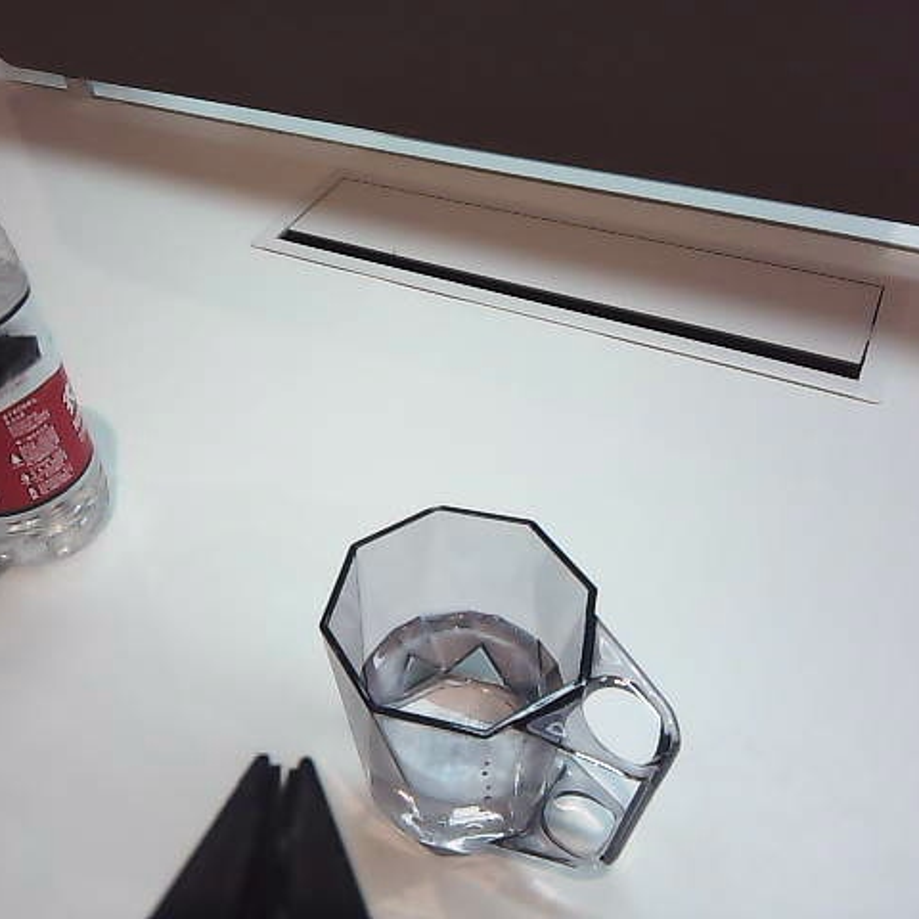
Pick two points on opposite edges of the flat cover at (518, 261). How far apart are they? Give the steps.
Real size ~ 37.8 cm
Edges: (300, 211), (869, 342)
Size in pixels = sqrt((869 - 300)**2 + (342 - 211)**2) = 584 px
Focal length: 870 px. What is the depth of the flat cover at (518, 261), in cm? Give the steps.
Distance = focal length * real size / size in pixels = 870 * 37.8 / 584 = 56.3 cm
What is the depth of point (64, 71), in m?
0.807
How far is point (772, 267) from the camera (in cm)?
54.5
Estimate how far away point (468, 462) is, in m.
0.443
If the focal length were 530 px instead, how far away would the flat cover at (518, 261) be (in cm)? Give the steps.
Distance = focal length * real size / size in pixels = 530 * 37.8 / 584 = 34.3 cm
